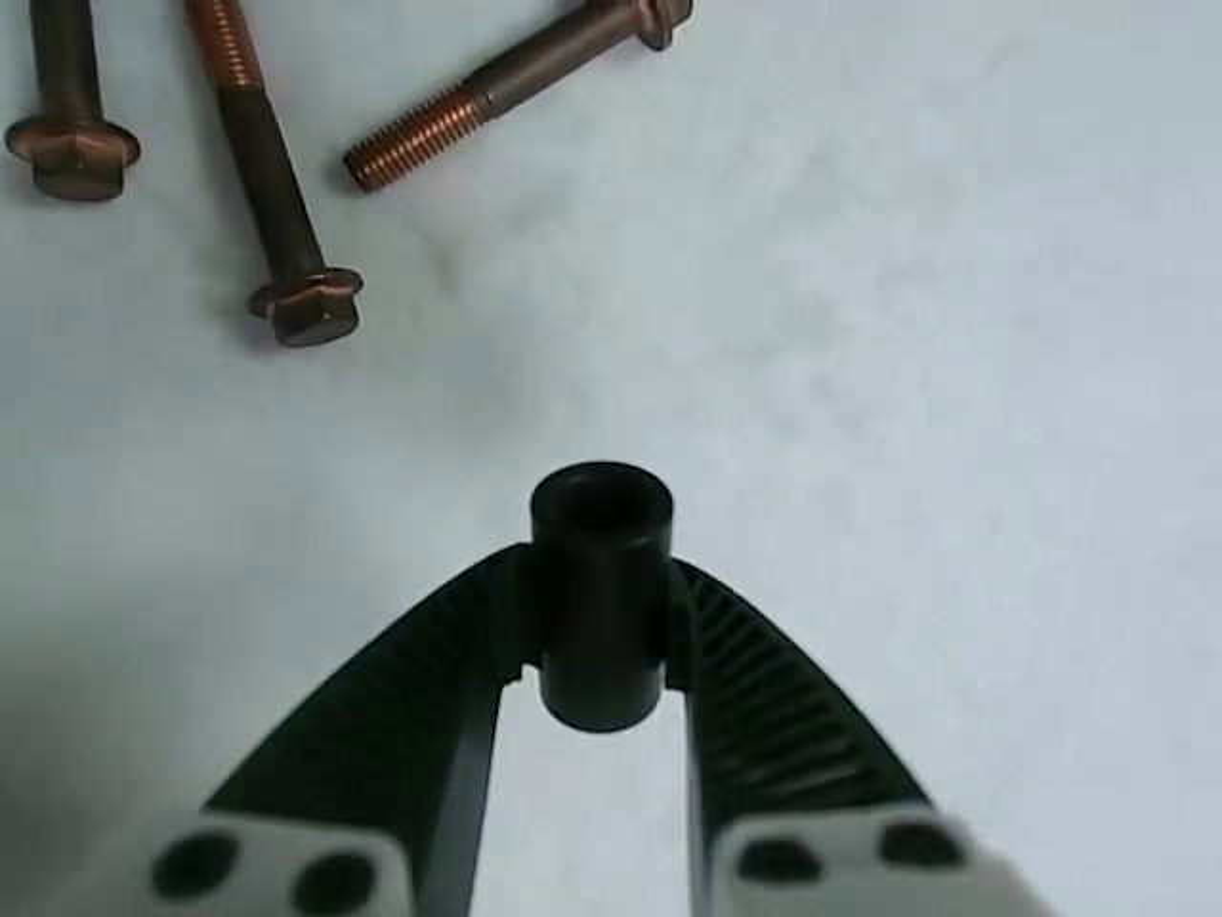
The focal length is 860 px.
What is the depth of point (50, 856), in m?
0.161
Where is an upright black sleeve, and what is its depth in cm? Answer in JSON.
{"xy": [602, 545], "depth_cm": 11.3}
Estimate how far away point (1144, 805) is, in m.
0.203
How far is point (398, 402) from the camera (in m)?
0.173
